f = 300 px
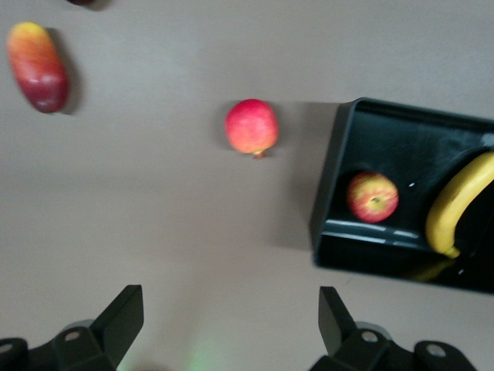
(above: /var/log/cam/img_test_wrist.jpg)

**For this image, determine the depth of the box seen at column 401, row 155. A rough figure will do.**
48 cm

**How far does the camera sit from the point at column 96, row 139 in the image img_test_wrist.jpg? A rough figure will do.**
49 cm

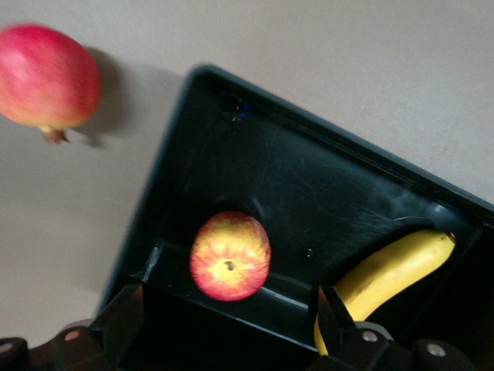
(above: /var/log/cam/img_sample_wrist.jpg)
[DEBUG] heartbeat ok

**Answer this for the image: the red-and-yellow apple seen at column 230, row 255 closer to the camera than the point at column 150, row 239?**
Yes

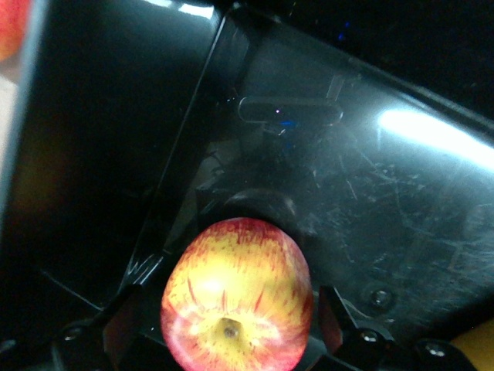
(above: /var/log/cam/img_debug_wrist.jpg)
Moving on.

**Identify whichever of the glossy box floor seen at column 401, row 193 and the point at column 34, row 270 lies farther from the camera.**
The glossy box floor seen at column 401, row 193

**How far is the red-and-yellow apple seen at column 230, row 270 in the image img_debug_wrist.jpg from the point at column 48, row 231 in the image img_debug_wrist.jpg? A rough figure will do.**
7 cm

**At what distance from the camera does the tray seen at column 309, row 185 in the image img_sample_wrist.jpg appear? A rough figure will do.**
29 cm

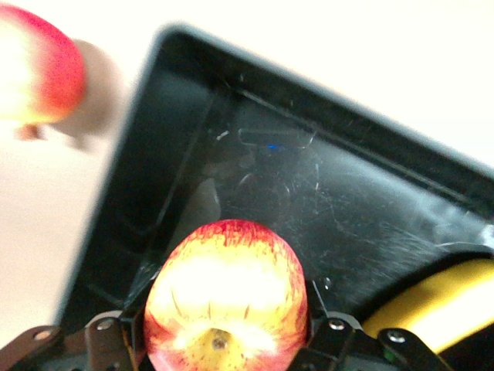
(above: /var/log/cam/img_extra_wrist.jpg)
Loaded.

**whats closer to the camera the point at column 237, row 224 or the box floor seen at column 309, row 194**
The point at column 237, row 224

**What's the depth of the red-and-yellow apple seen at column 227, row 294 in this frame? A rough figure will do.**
11 cm

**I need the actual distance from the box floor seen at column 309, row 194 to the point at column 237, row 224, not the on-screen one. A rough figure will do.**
11 cm

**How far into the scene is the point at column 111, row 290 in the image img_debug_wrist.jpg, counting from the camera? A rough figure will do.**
19 cm

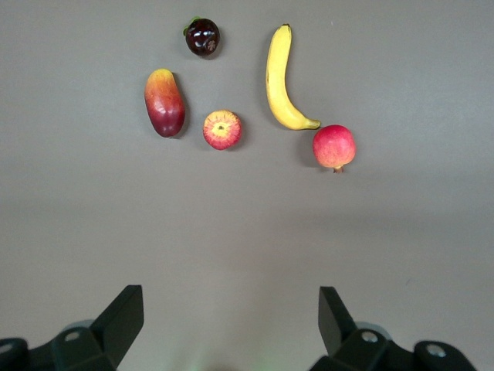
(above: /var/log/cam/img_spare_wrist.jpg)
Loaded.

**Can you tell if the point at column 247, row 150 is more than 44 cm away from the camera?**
Yes

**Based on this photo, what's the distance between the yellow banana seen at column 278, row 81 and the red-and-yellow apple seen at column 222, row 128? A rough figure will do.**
13 cm

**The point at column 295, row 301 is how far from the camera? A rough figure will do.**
65 cm

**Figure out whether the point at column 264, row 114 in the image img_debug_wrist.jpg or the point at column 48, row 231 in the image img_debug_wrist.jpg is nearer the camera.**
The point at column 48, row 231 in the image img_debug_wrist.jpg

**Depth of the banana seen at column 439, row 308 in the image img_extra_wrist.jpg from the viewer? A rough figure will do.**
21 cm

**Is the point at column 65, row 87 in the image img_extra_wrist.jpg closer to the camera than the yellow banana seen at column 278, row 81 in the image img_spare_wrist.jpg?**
Yes

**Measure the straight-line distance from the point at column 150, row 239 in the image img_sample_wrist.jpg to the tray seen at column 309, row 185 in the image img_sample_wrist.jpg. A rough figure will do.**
16 cm

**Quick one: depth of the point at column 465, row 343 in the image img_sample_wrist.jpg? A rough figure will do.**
29 cm

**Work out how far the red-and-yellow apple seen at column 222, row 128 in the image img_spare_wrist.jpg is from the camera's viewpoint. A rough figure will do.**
52 cm

